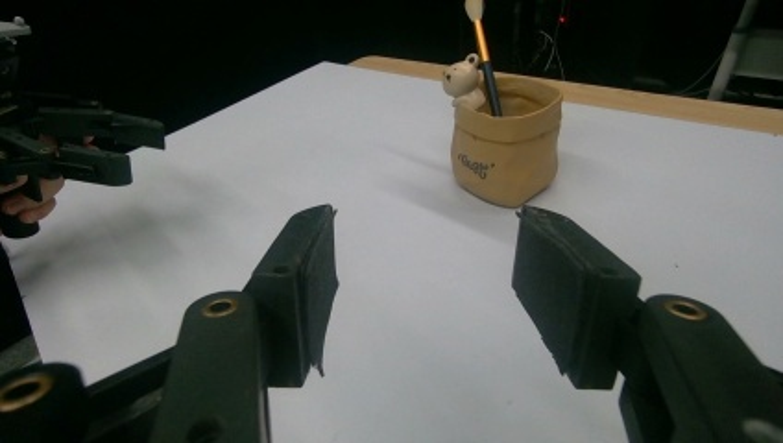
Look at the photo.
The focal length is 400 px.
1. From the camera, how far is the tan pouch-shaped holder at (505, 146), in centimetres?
28 centimetres
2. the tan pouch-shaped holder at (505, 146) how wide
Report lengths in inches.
3 inches
